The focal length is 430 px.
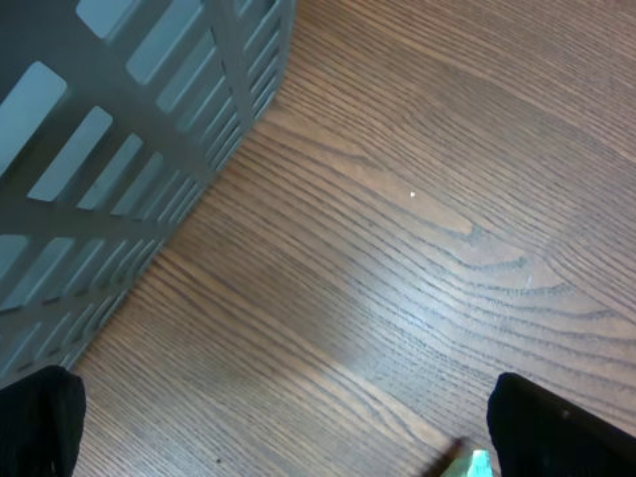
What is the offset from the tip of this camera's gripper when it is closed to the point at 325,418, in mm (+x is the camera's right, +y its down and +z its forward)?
(13, 82, 183)

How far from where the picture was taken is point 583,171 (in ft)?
0.964

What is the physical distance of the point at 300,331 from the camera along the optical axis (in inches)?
11.08

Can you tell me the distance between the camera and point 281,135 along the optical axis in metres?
0.290

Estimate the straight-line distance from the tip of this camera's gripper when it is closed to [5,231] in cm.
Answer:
8.2

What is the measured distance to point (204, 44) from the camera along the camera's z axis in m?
0.141

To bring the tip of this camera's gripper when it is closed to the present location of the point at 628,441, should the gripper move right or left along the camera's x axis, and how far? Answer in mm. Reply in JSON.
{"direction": "right", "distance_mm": 56}

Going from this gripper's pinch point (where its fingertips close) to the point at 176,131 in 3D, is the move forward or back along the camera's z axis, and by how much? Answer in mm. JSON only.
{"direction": "forward", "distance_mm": 75}

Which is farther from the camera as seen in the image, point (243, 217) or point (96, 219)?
point (243, 217)

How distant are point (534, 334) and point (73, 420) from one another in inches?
10.76

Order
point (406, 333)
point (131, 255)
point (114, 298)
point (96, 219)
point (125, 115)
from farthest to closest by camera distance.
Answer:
point (406, 333) → point (114, 298) → point (131, 255) → point (96, 219) → point (125, 115)

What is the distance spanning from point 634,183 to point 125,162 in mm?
309

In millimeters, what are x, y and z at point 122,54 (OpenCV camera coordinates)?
(-49, -46, 104)

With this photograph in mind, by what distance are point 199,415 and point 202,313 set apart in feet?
0.219

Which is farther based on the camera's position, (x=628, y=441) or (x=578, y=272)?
(x=578, y=272)

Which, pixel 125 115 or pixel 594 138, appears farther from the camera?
pixel 594 138

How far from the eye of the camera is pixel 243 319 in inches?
11.05

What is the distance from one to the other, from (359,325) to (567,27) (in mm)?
242

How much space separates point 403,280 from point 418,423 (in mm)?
92

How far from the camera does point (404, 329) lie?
28.3 cm

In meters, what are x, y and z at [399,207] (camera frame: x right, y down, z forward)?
(0.053, -0.020, 0.289)

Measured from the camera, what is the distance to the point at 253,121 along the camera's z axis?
0.915ft

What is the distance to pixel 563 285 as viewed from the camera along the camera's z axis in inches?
11.35

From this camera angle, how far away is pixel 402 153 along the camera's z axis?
0.955ft

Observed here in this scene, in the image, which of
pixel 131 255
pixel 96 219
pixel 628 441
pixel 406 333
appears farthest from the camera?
pixel 406 333

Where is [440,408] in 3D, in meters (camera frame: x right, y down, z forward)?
(0.078, 0.109, 0.281)

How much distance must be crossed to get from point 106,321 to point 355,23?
0.263m
